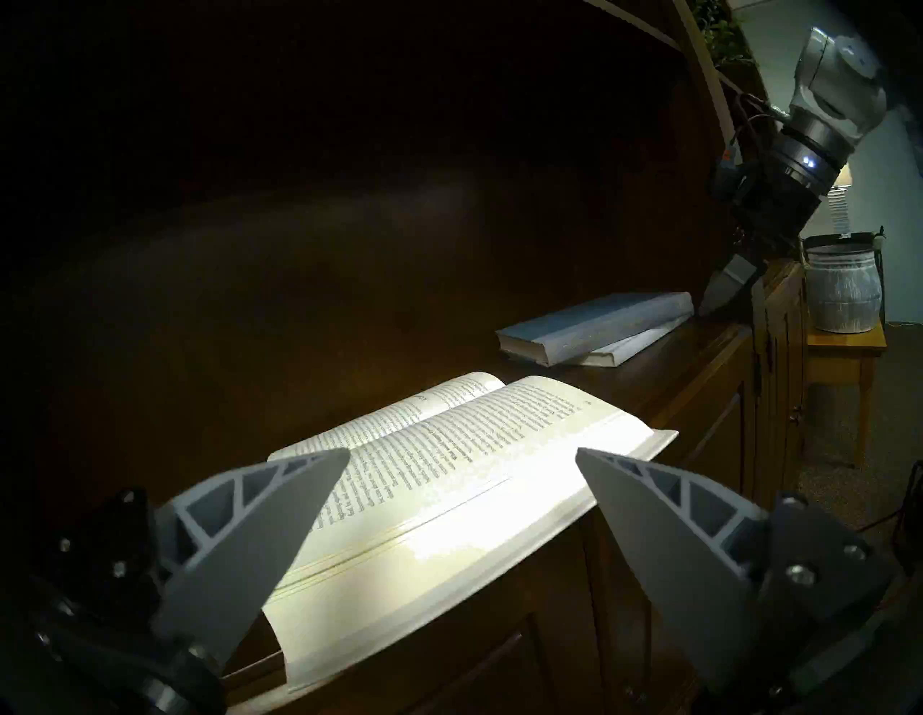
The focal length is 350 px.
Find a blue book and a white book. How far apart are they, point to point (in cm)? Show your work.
Blue book: pixel (552, 338), depth ≈ 44.3 cm
White book: pixel (610, 356), depth ≈ 41.3 cm
Gap in the image plane ≈ 6.6 cm
Depth gap = 44.3 − 41.3 = 3.0 cm
Total distance = √(gap in the image plane² + depth gap²) = √(6.6² + 3.0²) = 7.2 cm
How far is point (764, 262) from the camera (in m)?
0.293
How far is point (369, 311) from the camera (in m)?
0.460
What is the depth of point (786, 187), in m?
0.266
